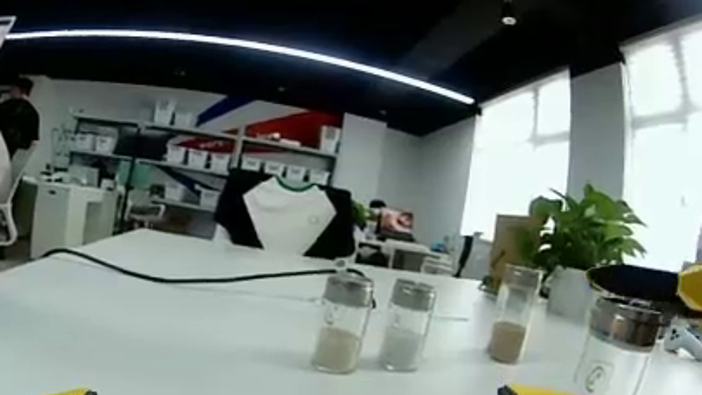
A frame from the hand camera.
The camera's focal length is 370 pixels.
**Question:** Does the small bottle at (349, 293) surpass 70 mm in width?
**Answer:** no

